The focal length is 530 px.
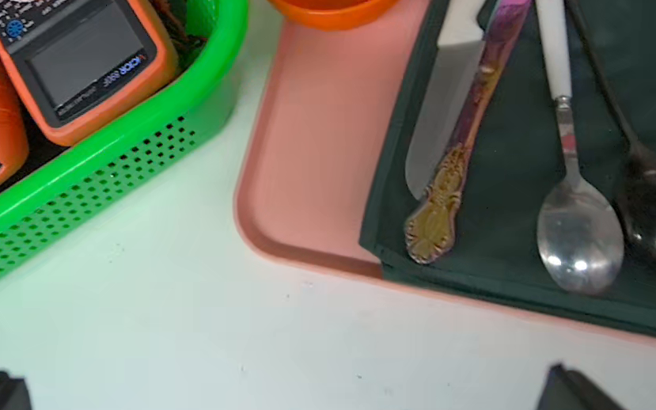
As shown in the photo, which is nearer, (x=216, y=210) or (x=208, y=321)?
(x=208, y=321)

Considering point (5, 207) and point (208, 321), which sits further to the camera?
point (208, 321)

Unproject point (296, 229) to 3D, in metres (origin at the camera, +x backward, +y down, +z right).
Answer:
(-0.314, 0.011, -0.019)

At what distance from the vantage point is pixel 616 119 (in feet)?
0.99

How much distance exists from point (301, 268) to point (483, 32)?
17.7 cm

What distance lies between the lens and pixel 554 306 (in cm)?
28.6

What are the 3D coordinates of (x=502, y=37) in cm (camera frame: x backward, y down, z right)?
(-32.9, -9.8, 10.8)

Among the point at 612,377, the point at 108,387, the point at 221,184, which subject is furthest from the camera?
the point at 221,184

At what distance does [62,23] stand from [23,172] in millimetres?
86

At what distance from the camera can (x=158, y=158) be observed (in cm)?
31.2

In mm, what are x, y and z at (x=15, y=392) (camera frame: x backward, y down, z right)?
(-100, 31, -57)

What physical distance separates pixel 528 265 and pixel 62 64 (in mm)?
261

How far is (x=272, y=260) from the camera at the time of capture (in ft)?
0.99

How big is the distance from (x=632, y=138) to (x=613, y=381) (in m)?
0.11

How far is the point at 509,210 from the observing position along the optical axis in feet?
0.98

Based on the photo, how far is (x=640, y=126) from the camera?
301 millimetres

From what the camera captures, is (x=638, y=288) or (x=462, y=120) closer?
(x=638, y=288)

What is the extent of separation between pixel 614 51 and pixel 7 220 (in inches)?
13.24

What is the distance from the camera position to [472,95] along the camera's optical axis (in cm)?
31.9

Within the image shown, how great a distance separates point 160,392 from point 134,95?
14.7 cm

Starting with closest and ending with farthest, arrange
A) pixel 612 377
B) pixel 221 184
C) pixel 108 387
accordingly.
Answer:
1. pixel 612 377
2. pixel 108 387
3. pixel 221 184

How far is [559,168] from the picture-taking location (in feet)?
0.98

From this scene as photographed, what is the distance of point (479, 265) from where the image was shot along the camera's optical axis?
0.29 m
